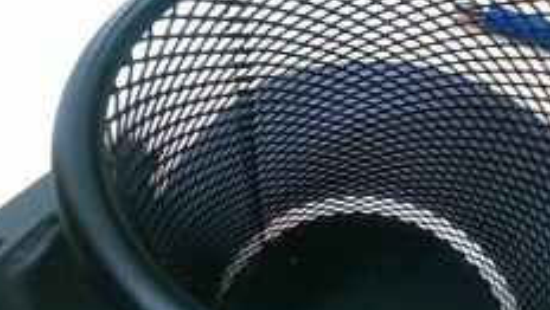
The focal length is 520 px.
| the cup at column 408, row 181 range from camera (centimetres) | 14.6 |
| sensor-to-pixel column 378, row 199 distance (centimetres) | 15.3 |
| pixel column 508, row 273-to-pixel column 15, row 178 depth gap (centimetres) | 5.9 |
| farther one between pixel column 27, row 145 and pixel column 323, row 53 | pixel column 27, row 145 |
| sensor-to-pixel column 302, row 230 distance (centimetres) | 15.4 |
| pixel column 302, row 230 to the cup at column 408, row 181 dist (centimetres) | 3.5 |
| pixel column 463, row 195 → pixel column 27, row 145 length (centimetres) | 15.3 |
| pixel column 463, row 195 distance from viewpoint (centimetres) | 13.7 |
